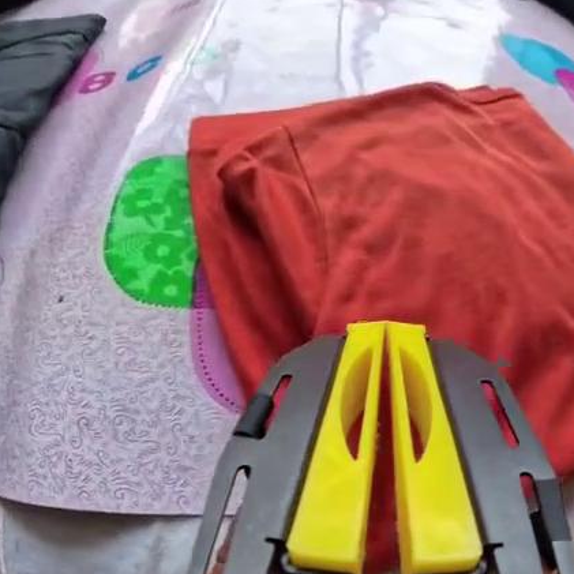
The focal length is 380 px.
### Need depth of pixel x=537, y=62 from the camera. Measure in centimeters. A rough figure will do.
Roughly 48 centimeters.

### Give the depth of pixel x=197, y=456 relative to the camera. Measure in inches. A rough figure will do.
About 9 inches from the camera.

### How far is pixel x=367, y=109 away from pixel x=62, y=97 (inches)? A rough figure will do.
Best guess: 16 inches.

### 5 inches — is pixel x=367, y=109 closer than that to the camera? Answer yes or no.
No

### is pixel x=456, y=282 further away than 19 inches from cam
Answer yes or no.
No

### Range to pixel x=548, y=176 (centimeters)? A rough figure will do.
29 centimeters from the camera.

